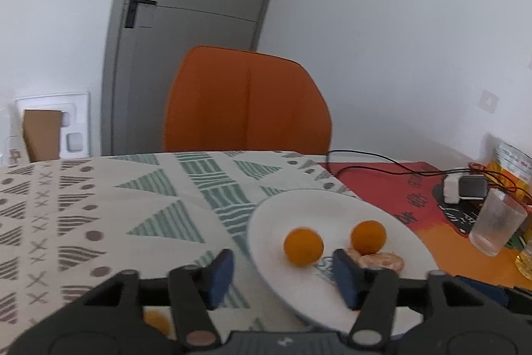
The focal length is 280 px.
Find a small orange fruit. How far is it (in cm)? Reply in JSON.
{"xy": [303, 245], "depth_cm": 26.1}
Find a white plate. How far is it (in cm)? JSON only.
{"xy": [309, 290], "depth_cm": 24.6}
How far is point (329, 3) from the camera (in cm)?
105.3
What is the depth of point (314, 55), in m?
1.178
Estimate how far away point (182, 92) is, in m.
0.561
